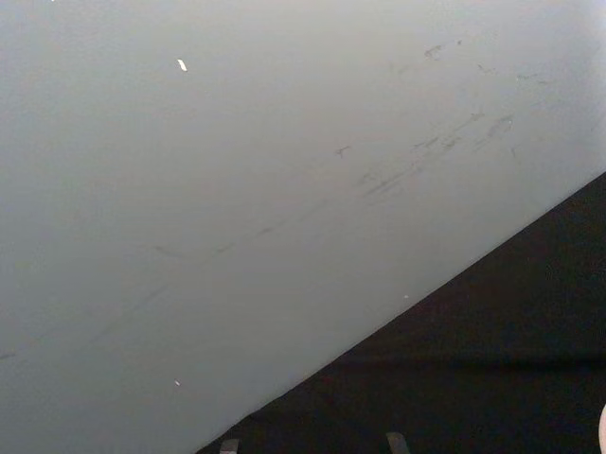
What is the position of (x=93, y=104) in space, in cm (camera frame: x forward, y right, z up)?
(30.5, -17.4, 9.7)

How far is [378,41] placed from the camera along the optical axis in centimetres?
38.4

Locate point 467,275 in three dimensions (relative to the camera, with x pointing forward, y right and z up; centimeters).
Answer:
(34.1, 14.9, -5.0)

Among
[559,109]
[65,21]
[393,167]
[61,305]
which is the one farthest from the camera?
[559,109]

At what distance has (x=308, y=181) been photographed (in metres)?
0.389

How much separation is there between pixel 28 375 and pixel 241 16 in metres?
0.374

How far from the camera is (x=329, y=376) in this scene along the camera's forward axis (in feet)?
1.078

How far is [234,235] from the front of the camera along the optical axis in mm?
373

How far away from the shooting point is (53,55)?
28.9 centimetres

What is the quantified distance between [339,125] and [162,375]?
12.34 inches

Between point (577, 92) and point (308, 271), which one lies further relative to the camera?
point (577, 92)

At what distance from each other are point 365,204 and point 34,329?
339 millimetres

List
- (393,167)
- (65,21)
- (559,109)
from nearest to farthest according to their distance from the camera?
1. (65,21)
2. (393,167)
3. (559,109)

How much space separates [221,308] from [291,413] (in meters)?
0.123

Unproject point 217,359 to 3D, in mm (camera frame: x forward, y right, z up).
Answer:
(393, -92, -147)

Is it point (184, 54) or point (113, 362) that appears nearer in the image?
point (184, 54)

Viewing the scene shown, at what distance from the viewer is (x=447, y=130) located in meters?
0.439

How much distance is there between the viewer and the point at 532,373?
9.91 inches

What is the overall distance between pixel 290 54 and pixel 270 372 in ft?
1.087

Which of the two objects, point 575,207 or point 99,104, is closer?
point 99,104

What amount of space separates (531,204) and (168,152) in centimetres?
38.7

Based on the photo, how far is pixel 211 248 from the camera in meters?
0.367

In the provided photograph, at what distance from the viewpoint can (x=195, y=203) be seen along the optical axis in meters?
0.353
